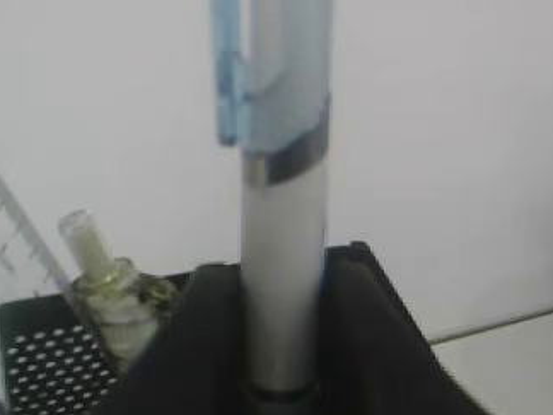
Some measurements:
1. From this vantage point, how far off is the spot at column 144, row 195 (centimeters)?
31.9cm
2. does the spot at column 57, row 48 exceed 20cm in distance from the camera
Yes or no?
yes
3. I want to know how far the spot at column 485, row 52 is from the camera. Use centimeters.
43.1cm
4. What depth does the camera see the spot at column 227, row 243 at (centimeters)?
30.7cm
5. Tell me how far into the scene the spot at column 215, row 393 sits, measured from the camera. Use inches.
3.6in
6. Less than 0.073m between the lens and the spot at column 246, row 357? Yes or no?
no
